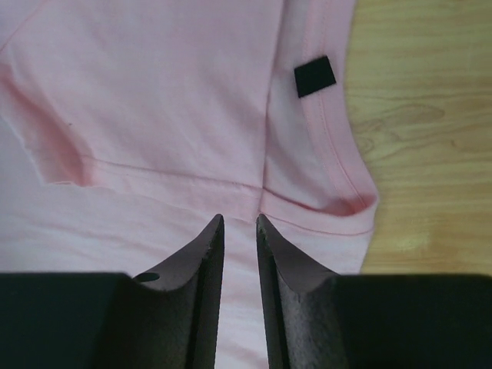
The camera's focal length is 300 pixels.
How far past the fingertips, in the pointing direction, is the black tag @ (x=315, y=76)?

Approx. 6 cm

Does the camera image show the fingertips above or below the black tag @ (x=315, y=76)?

Below

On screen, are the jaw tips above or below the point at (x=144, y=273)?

Above

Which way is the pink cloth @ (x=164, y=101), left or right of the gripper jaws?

Left

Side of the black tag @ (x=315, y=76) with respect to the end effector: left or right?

Right

